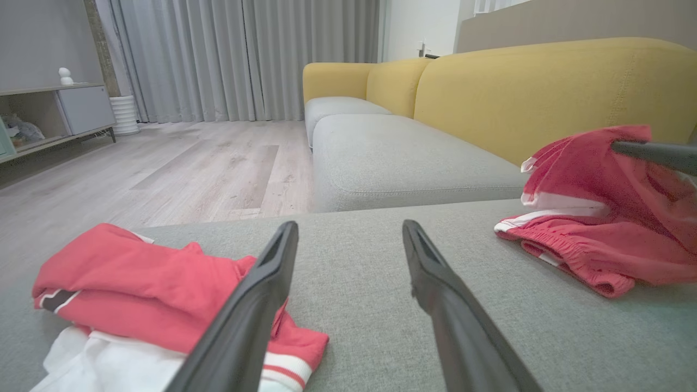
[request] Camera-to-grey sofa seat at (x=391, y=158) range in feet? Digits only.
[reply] 2.3
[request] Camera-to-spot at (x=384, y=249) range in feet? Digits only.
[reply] 1.0
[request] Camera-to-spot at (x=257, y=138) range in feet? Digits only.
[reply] 8.0
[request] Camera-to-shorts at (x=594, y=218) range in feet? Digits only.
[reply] 0.9
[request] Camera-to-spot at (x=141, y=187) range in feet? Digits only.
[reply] 4.6
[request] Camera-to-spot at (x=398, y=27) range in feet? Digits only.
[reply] 8.2
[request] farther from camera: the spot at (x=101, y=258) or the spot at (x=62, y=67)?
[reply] spot at (x=62, y=67)
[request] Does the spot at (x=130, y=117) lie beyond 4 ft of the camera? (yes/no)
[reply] Yes.
